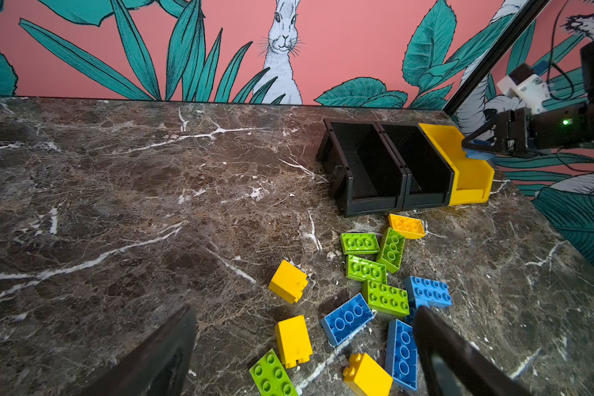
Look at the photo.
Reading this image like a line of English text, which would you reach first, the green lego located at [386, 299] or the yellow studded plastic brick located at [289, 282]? the yellow studded plastic brick
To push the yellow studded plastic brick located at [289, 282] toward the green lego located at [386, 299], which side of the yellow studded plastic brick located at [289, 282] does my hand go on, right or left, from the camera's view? left
